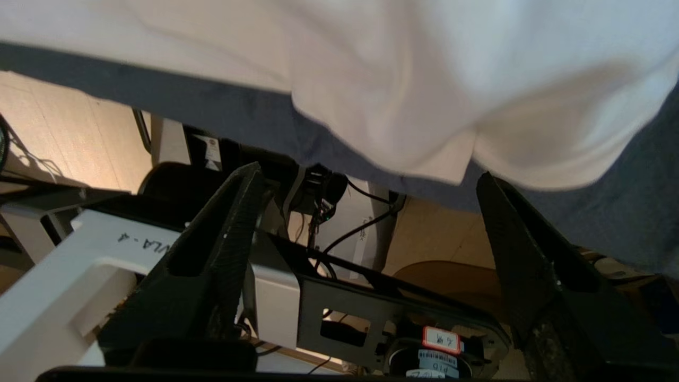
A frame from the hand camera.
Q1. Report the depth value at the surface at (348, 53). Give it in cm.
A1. 16.0 cm

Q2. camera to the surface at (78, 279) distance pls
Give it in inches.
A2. 14.0 in

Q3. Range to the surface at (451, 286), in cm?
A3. 109.5 cm

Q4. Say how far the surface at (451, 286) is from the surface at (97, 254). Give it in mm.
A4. 979 mm

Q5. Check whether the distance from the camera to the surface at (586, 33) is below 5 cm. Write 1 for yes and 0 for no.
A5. 0

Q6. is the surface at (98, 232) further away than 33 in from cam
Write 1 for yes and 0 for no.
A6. 0

